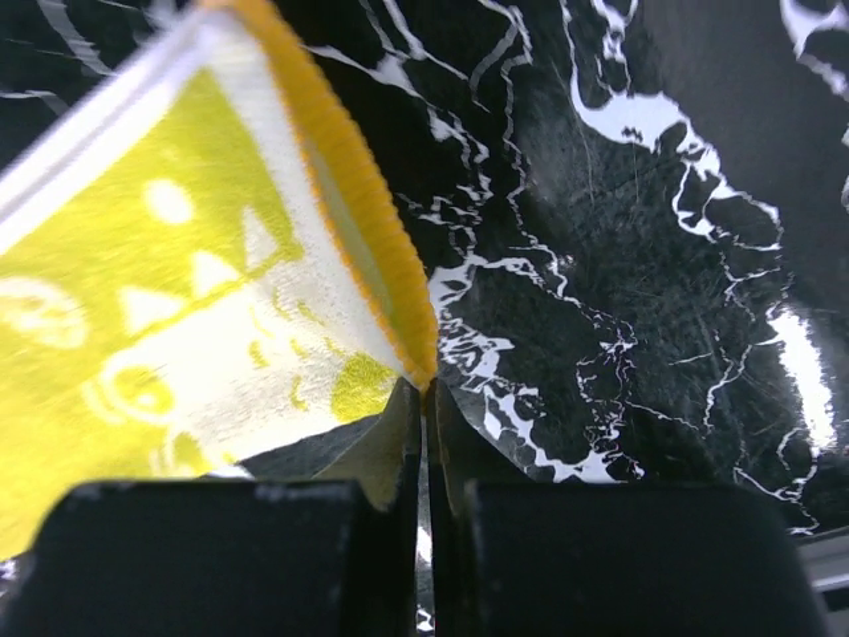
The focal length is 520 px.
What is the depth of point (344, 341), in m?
0.182
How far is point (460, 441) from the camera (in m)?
0.098
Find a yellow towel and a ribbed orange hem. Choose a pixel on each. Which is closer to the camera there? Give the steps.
Yellow towel: at (214, 285), depth ≈ 17.6 cm
Ribbed orange hem: at (323, 118), depth ≈ 14.3 cm
Comparison: 14.3 < 17.6
Closer: ribbed orange hem
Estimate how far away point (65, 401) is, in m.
0.204
